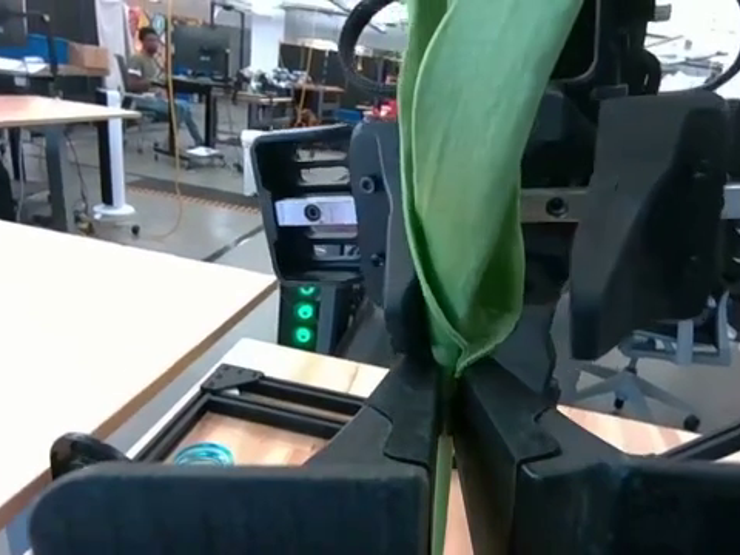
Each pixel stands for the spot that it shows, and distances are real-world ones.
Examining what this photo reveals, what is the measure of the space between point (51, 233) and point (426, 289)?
1.258 metres

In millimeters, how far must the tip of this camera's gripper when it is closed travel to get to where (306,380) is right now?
616

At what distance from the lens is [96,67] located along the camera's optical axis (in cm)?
420.1

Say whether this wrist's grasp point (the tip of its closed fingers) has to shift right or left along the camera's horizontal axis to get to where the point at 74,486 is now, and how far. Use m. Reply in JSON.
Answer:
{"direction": "left", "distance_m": 0.037}

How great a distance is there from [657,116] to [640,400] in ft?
7.649

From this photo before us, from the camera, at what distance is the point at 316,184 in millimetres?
186

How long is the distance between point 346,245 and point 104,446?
428mm

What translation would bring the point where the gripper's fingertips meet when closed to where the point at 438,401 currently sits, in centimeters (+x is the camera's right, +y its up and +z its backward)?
(-0.6, 0.1, 3.1)

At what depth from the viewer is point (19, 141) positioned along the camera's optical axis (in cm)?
311.1

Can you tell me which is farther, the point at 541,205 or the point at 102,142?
the point at 102,142

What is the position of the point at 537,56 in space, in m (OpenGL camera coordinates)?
(0.027, 0.035, -0.078)

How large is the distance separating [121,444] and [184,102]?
200.40 inches

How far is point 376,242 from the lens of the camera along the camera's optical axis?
158 mm

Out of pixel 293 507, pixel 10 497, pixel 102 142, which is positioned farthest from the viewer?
pixel 102 142

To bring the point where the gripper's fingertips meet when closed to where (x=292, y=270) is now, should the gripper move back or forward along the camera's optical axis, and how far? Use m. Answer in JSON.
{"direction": "forward", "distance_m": 0.081}

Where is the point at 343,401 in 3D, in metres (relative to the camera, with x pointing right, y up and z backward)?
(-0.034, -0.159, -0.644)

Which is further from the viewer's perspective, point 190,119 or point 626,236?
point 190,119

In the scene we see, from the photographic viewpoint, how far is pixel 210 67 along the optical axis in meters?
4.969

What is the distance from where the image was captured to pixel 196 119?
16.929 feet

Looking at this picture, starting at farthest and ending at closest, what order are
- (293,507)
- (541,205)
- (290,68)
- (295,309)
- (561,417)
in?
(290,68), (295,309), (541,205), (561,417), (293,507)

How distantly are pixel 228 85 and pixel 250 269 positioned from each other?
9.072 ft

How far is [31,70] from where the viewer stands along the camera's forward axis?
129.63 inches

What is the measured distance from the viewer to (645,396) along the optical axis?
211.1cm

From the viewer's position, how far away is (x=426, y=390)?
7.9 cm

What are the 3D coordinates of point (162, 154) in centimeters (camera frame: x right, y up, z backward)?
(-211.6, 125.6, -524.0)

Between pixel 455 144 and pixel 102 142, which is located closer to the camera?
pixel 455 144

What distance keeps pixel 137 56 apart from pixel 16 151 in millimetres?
2061
